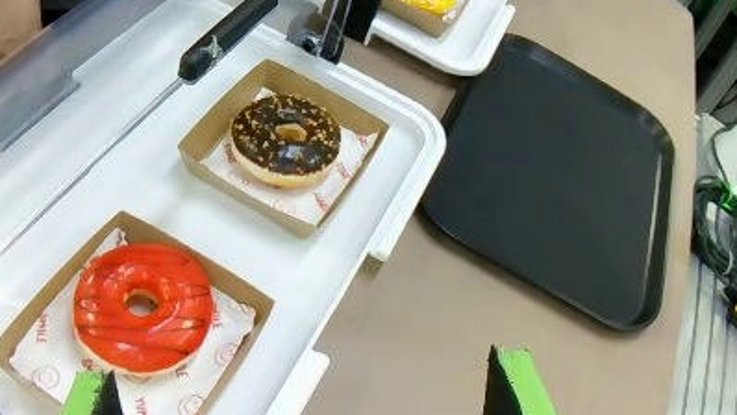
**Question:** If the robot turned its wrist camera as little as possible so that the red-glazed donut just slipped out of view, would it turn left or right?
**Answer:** right

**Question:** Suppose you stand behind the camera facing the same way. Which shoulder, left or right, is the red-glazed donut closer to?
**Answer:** left

